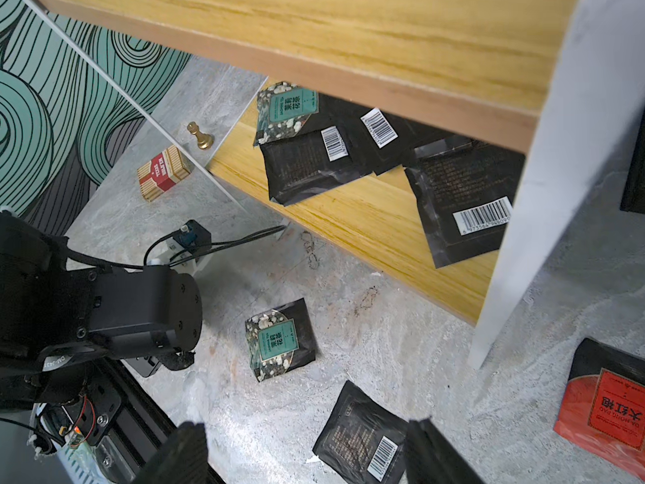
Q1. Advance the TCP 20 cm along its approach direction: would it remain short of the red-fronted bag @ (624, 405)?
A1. No

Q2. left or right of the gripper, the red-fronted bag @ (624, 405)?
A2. Right

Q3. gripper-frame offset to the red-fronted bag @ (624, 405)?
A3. Right by 27.6 cm, down by 15.1 cm, forward by 13.7 cm

